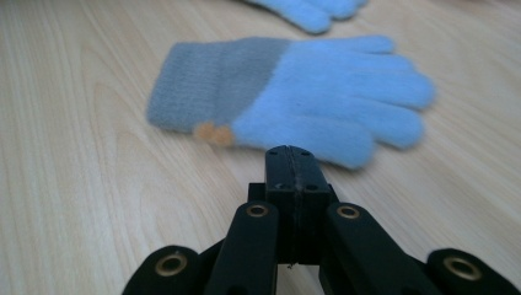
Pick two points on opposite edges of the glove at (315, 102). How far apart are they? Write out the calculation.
True size: about 13.7 cm
Edges: (149, 106), (431, 100)
Size in the image = sqrt((431 - 149)^2 + (106 - 100)^2) = 282 px
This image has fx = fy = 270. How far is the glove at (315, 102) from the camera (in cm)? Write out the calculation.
Depth = focal length * true size / size in the image = 270 * 13.7 / 282 = 13.1 cm
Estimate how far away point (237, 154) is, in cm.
12.9
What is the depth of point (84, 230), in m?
0.117
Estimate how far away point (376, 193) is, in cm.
11.4
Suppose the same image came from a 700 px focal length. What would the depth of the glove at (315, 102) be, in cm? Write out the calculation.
Depth = focal length * true size / size in the image = 700 * 13.7 / 282 = 34.0 cm
